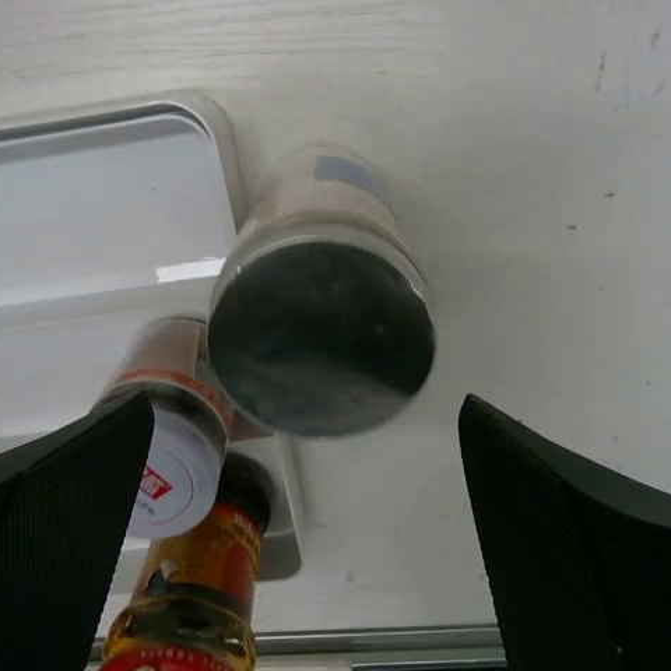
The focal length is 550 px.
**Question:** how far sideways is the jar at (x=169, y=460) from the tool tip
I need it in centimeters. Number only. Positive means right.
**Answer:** -5.5

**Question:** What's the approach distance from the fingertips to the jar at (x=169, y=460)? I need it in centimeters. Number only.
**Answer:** 1.6

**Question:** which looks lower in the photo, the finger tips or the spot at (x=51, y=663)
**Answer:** the spot at (x=51, y=663)

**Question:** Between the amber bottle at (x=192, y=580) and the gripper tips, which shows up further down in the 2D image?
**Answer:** the amber bottle at (x=192, y=580)

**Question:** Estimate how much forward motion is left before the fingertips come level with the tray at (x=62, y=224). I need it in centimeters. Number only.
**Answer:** 12.9

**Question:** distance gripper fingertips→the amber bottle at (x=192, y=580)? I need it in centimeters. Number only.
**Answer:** 14.2

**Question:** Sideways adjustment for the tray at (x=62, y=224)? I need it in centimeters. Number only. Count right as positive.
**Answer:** -12.3

